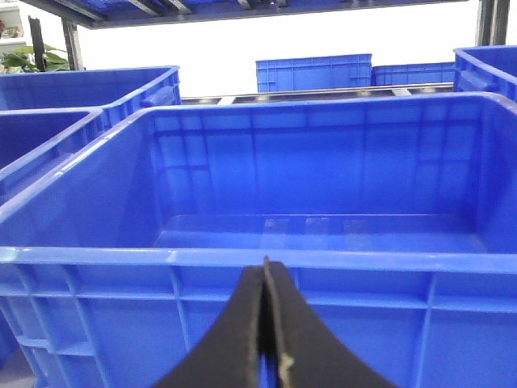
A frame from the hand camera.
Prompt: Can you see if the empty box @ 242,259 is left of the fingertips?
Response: yes

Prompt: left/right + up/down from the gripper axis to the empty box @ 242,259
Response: left: 0.011 meters / down: 0.042 meters

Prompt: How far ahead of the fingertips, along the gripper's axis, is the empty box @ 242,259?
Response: around 0.089 meters

